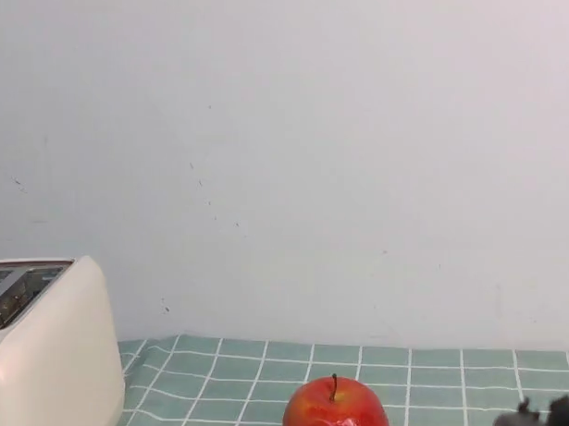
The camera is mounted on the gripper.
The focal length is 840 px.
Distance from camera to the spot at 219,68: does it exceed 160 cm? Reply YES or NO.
NO.
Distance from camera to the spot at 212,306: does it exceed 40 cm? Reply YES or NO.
YES.
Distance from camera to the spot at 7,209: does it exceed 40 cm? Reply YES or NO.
YES.
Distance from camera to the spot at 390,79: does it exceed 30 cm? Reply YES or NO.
YES.
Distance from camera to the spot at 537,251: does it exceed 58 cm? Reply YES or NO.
YES.
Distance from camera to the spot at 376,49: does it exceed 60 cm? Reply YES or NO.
YES.
